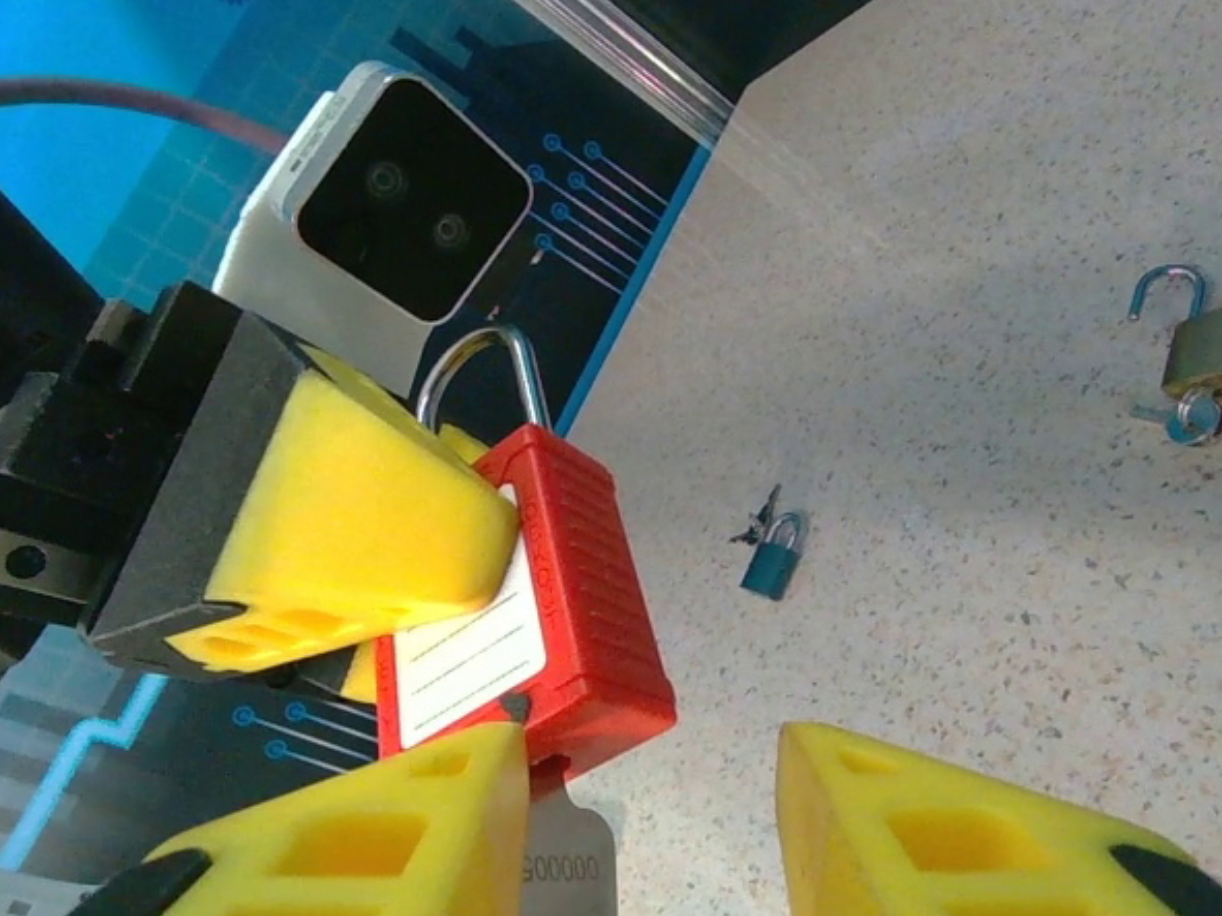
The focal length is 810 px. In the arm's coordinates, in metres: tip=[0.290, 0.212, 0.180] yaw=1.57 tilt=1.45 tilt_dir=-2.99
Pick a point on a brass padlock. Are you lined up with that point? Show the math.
Brass padlock: at (1214, 350)
Going straight down, the gripper lands: below the image
Offset right in the image ≈ 0.077 m
Offset up in the image ≈ 0.157 m
Image right, in the arm's axes = (cos(yaw), sin(yaw)) = (cos(1.57), sin(1.57)) = (0.001, 1.000)
Image up, in the arm's axes = (-sin(yaw), cos(yaw)) = (-1.000, 0.001)
Move = offset right · image right + offset up · image up = 0.077 · (0.001, 1.000) + 0.157 · (-1.000, 0.001) = (-0.157, 0.077) m
Goal = tip + move = (0.290, 0.212) + (-0.157, 0.077) = (0.133, 0.289) m
Distance to move = √((-0.157)² + 0.077²) = 0.175 m
Lined up (within 0.02 m)? 0.175 ≥ 0.02, so no
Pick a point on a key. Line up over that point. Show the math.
Key: at (764, 517)
Going straight down, the gripper lands: below the image
Offset right in the image ≈ -0.111 m
Offset up in the image ≈ 0.257 m
Image right, in the arm's axes = (cos(yaw), sin(yaw)) = (cos(1.57), sin(1.57)) = (0.001, 1.000)
Image up, in the arm's axes = (-sin(yaw), cos(yaw)) = (-1.000, 0.001)
Move = offset right · image right + offset up · image up = -0.111 · (0.001, 1.000) + 0.257 · (-1.000, 0.001) = (-0.257, -0.111) m
Goal = tip + move = (0.290, 0.212) + (-0.257, -0.111) = (0.033, 0.101) m
Distance to move = √((-0.257)² + (-0.111)²) = 0.280 m
Lined up already (within 0.02 m)? 0.280 ≥ 0.02, so no
